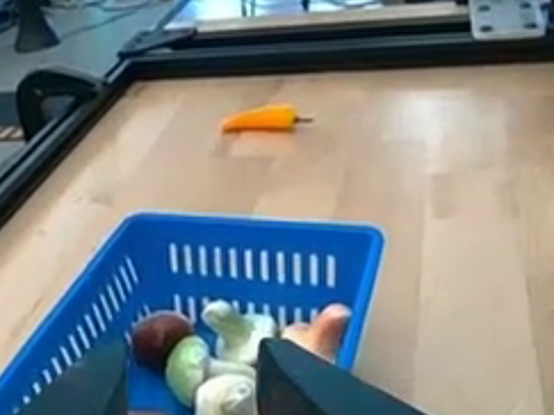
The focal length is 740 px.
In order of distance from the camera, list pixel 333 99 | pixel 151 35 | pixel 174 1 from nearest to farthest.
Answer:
pixel 333 99 < pixel 151 35 < pixel 174 1

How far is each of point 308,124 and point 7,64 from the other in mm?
3390

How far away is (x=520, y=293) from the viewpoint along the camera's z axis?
358 mm

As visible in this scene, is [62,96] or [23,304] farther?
[62,96]

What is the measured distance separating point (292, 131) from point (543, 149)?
15.7 cm

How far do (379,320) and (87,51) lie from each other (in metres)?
3.43

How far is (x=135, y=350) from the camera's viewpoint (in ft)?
1.02

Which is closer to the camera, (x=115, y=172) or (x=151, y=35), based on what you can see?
(x=115, y=172)

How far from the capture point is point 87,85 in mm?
594

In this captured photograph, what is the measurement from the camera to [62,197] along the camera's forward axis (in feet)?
1.58

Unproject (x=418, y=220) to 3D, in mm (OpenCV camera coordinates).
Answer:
(73, 7, 420)

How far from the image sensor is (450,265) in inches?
15.01

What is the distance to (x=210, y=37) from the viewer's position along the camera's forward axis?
708mm

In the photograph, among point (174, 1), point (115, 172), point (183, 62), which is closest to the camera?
point (115, 172)

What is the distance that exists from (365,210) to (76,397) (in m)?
0.36

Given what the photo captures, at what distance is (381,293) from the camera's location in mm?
364

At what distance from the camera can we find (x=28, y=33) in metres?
3.71

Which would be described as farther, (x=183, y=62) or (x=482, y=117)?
(x=183, y=62)

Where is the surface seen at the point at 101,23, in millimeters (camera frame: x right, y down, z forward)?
(-938, -982, 3910)

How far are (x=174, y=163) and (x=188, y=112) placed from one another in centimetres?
8.8

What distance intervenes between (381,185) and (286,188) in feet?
0.18

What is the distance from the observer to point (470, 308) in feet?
1.15

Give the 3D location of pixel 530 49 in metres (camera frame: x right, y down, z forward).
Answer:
(0.182, -0.116, 0.602)
